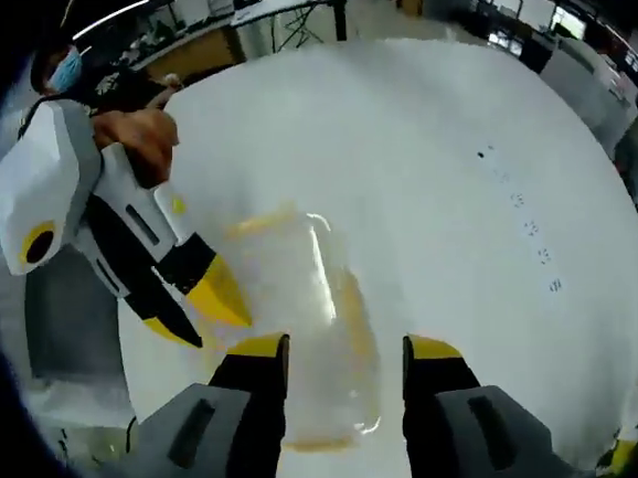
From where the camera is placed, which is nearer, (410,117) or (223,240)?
(223,240)

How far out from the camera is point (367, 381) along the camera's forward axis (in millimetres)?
187

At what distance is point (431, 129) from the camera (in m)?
0.29

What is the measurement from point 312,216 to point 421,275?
13.2cm

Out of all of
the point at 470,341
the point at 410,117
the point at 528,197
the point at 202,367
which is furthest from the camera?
the point at 410,117

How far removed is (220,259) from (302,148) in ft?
0.77

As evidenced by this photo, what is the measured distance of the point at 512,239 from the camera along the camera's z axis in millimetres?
213

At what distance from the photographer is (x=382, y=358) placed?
19.3 cm

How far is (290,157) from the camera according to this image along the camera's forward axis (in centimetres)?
30.1

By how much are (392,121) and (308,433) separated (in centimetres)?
41.2

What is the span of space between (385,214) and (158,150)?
0.728ft

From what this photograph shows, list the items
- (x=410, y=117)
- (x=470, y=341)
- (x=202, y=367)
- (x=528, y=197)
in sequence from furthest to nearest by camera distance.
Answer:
(x=410, y=117) > (x=528, y=197) > (x=202, y=367) > (x=470, y=341)

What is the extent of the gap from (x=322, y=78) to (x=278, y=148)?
0.21 m

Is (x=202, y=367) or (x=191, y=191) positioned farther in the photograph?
(x=191, y=191)

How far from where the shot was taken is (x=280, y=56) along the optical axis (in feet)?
1.53

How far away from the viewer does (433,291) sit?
0.21 metres

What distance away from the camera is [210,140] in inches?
13.70

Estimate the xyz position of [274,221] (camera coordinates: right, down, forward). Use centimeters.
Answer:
(-5.1, -2.0, 26.5)

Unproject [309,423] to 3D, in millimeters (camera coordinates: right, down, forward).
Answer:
(-14, 180, 176)

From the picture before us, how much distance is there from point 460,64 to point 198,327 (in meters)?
0.76

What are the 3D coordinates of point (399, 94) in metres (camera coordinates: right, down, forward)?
(0.136, -0.256, 0.338)

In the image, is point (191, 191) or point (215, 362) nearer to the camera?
point (215, 362)

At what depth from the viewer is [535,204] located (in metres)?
0.22
